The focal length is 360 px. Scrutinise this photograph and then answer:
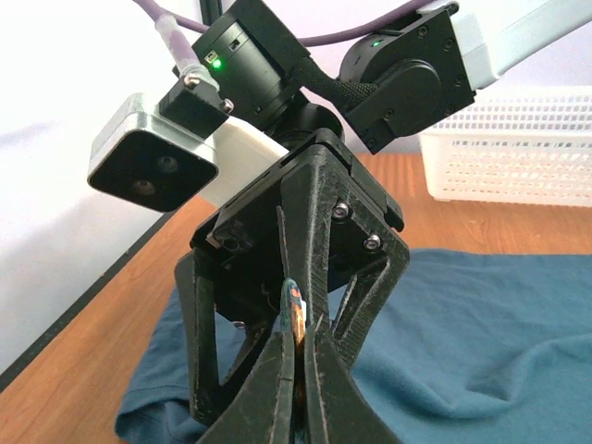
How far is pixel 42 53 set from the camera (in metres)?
0.323

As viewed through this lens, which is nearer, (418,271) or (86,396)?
(86,396)

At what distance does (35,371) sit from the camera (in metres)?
0.275

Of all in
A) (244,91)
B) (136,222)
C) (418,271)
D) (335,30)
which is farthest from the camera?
(335,30)

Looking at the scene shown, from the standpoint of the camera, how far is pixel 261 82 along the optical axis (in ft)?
0.712

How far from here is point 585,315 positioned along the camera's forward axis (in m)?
0.296

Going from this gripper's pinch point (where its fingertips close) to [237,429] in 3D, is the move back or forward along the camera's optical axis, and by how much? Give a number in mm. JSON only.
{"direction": "back", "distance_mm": 40}

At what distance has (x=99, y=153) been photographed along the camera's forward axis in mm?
144

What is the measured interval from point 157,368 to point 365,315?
0.666 ft

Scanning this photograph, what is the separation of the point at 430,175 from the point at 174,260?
339 millimetres

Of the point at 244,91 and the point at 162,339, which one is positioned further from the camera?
the point at 162,339

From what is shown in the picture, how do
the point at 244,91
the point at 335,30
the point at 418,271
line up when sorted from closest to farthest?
1. the point at 244,91
2. the point at 418,271
3. the point at 335,30

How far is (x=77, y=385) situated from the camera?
262 mm

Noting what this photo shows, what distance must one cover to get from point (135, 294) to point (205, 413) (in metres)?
0.258

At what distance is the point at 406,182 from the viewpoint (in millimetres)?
549

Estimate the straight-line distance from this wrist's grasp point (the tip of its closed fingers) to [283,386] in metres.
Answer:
0.027

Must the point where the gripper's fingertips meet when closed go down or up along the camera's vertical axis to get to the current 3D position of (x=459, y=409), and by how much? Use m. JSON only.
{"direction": "down", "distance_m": 0.085}

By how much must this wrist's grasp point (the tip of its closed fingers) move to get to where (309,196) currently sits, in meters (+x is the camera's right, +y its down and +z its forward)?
(0.005, -0.045, 0.039)

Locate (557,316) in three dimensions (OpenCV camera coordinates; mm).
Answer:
(220, 78, 297)

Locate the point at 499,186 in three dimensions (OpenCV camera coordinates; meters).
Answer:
(0.264, -0.047, 0.458)

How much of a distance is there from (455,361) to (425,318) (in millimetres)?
46

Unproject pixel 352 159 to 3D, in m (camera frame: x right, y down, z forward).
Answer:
(0.028, -0.030, 0.170)

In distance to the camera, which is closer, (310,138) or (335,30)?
(310,138)

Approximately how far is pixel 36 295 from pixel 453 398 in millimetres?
357

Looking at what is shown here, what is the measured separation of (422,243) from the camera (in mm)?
402

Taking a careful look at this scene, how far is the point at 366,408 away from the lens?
60mm

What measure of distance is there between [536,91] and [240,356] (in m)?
0.656
